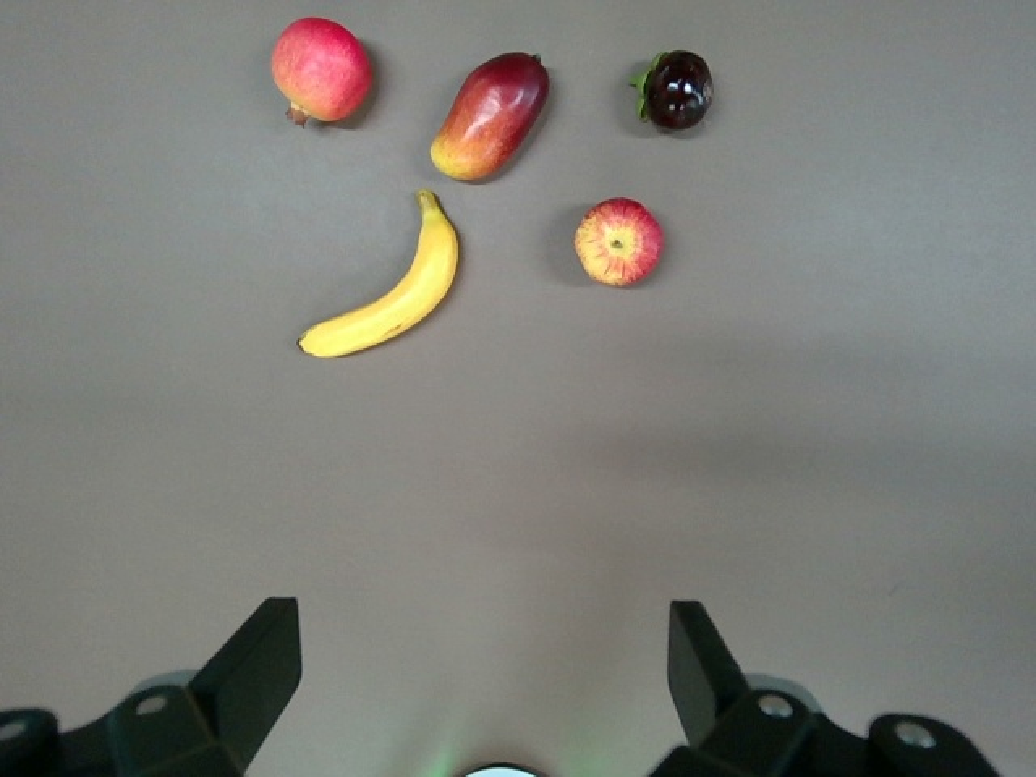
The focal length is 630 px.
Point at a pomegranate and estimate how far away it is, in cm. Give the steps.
Pixel: (318, 63)
Edges: (277, 84), (364, 53)
Apparent size = √((364 - 277)² + (84 - 53)²) = 92 px
Physical size ≈ 7.7 cm
Distance = focal length · physical size / apparent size = 630 · 7.7 / 92 = 52.7 cm
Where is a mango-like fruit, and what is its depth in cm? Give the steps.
Pixel: (497, 104)
Edges: (461, 178), (523, 54)
Apparent size = √((523 - 461)² + (178 - 54)²) = 139 px
Physical size ≈ 11.2 cm
Distance = focal length · physical size / apparent size = 630 · 11.2 / 139 = 50.8 cm
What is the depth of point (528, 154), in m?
0.575
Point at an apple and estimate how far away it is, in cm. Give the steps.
Pixel: (620, 238)
Edges: (600, 202), (638, 279)
Apparent size = √((638 - 600)² + (279 - 202)²) = 86 px
Physical size ≈ 7.3 cm
Distance = focal length · physical size / apparent size = 630 · 7.3 / 86 = 53.5 cm
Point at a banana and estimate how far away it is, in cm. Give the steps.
Pixel: (365, 327)
Edges: (340, 356), (449, 221)
Apparent size = √((449 - 340)² + (356 - 221)²) = 174 px
Physical size ≈ 16.2 cm
Distance = focal length · physical size / apparent size = 630 · 16.2 / 174 = 58.7 cm
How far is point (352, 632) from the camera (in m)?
0.689
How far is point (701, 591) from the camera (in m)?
0.653
